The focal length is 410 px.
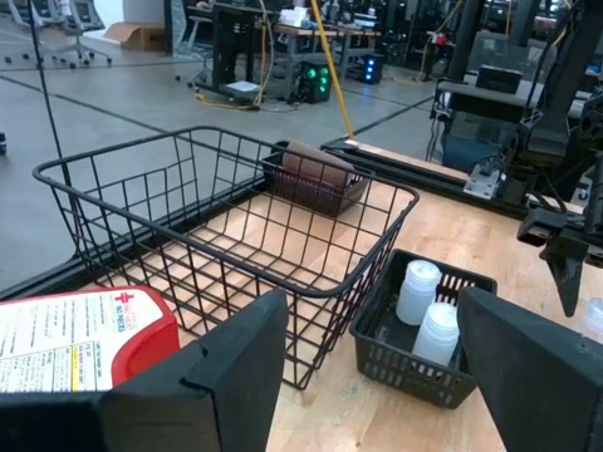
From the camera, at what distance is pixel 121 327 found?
256 mm

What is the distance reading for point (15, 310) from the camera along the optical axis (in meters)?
0.263

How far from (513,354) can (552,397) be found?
12 mm

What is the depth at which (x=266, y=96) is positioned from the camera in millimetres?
4707

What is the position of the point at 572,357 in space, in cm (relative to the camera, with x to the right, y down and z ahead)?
(4.4, 2.1, 6.2)

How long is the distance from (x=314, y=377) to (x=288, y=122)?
383.9cm

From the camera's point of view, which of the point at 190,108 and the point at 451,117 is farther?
the point at 190,108

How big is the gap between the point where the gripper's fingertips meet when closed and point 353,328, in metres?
0.231

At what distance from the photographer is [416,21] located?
5.179m

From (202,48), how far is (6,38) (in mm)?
2190

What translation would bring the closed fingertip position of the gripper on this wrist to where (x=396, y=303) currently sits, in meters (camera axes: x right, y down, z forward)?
(0.085, 0.065, 0.331)

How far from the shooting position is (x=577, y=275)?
1.264 ft

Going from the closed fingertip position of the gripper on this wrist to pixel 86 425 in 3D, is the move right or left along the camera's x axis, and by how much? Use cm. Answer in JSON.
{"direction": "left", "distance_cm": 3.8}

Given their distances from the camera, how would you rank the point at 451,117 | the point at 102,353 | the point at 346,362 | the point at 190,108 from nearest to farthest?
the point at 102,353, the point at 346,362, the point at 451,117, the point at 190,108

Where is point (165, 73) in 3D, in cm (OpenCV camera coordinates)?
(-172.8, -195.0, 536.1)

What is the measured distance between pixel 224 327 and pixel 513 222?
2.306 ft

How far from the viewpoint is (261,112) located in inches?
166.28

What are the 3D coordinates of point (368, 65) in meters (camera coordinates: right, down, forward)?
(0.878, -2.080, 5.237)

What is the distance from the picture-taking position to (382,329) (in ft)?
1.324

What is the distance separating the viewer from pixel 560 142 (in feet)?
2.006

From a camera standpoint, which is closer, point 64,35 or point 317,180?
point 317,180

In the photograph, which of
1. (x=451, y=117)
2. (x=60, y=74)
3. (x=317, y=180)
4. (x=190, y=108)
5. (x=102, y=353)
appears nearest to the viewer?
(x=102, y=353)

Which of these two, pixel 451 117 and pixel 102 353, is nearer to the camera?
pixel 102 353

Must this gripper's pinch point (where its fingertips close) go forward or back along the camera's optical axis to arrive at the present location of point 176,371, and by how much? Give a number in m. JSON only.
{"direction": "back", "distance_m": 0.043}

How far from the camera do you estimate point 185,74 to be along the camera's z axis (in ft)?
17.493

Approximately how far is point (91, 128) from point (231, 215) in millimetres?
3343

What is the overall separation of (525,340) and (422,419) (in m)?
0.287
